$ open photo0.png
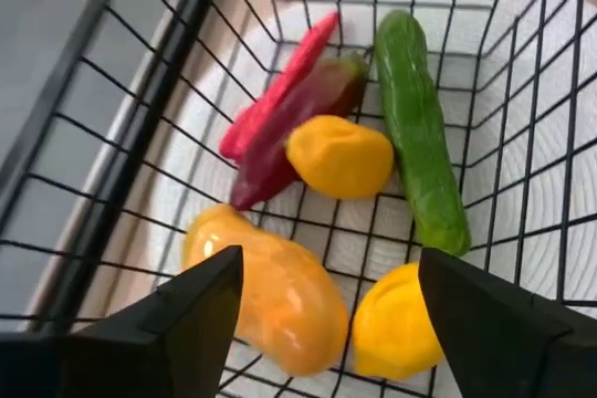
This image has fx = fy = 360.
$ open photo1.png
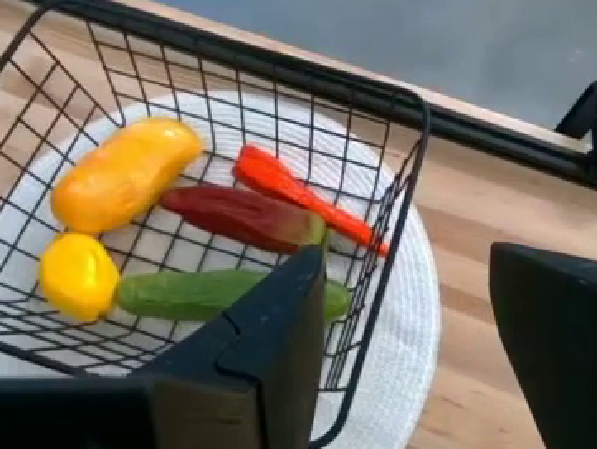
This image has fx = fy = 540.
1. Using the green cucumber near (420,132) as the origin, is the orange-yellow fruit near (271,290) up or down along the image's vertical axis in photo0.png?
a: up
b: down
b
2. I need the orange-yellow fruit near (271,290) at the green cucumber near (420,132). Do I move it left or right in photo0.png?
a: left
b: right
b
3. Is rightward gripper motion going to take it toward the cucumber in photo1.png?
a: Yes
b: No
b
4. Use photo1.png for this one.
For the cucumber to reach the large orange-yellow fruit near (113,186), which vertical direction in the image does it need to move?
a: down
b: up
b
